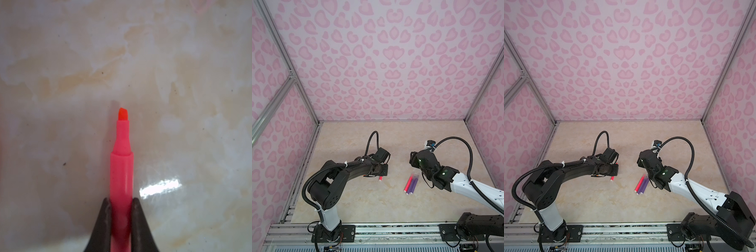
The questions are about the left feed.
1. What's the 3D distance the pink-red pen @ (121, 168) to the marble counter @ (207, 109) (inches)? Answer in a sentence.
The vector from the pink-red pen @ (121, 168) to the marble counter @ (207, 109) has a length of 2.9 inches.
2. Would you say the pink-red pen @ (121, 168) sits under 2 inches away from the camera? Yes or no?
no
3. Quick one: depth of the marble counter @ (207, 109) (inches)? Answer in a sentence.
The estimated depth of the marble counter @ (207, 109) from the camera is 4.1 inches.
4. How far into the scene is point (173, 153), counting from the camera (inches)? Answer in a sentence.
From the viewpoint of this photo, point (173, 153) is 4.1 inches away.
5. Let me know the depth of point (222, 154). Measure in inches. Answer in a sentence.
Measured from the camera, point (222, 154) is 4.4 inches away.
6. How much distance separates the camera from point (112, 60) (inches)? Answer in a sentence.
The estimated depth of point (112, 60) from the camera is 3.6 inches.
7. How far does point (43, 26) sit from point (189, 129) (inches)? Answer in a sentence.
The vector from point (189, 129) to point (43, 26) has a length of 4.5 inches.
